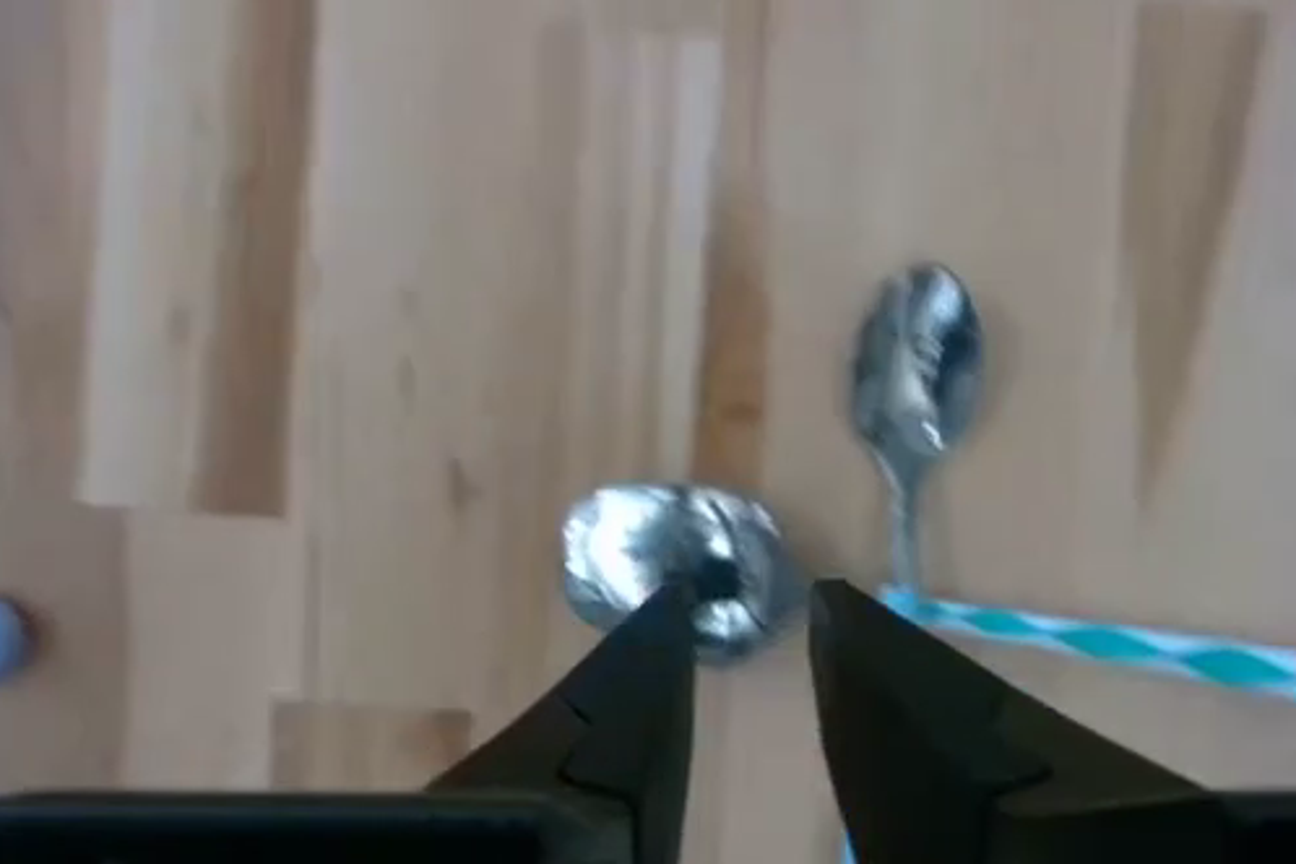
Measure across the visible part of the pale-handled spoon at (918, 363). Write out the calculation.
Actual size ≈ 6.0 cm
Endpoints: (890, 535), (935, 266)
Size in the image = sqrt((935 - 890)^2 + (535 - 266)^2) = 273 px
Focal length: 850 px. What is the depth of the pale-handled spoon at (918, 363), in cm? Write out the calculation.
Distance = focal length * actual size / size in the image = 850 * 6.0 / 273 = 18.7 cm
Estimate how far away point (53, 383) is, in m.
0.178
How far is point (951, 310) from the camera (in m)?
0.183
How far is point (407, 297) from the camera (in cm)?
18.1
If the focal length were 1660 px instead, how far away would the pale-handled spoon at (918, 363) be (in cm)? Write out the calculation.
Distance = focal length * actual size / size in the image = 1660 * 6.0 / 273 = 36.5 cm
